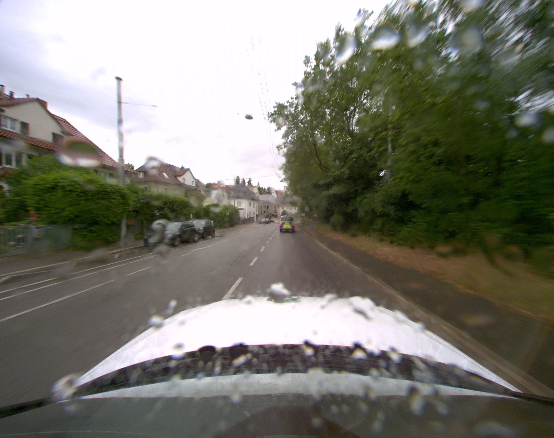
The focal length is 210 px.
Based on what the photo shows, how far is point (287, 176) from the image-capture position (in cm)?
3286

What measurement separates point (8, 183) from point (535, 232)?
24925 mm

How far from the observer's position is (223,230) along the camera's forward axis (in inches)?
1051

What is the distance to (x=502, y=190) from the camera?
571 cm

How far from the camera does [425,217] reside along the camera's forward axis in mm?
7850

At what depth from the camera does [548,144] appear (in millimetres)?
4115

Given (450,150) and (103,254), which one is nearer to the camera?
(450,150)

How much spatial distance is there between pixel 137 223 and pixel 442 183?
17.3 metres

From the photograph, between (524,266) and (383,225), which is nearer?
(524,266)

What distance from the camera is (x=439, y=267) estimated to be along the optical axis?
4890mm

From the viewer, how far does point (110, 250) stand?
10.2 metres

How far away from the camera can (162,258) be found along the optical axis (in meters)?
8.46

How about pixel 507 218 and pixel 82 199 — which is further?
pixel 82 199

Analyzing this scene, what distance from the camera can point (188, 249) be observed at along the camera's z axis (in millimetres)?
10987

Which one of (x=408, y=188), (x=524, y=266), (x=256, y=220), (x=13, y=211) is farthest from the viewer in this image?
(x=256, y=220)

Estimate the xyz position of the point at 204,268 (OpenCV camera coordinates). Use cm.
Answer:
(-244, 159, 662)

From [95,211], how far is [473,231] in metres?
15.5

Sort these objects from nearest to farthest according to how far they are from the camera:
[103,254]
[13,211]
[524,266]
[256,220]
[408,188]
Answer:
[524,266], [408,188], [103,254], [13,211], [256,220]

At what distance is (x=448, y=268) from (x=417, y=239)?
417cm

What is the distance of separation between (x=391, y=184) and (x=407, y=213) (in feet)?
10.4

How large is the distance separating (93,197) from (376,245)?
1432cm

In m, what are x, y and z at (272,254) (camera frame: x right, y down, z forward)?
(-0.38, 1.58, 9.17)

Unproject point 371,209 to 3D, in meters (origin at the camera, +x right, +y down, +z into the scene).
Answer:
(4.92, -0.43, 11.29)
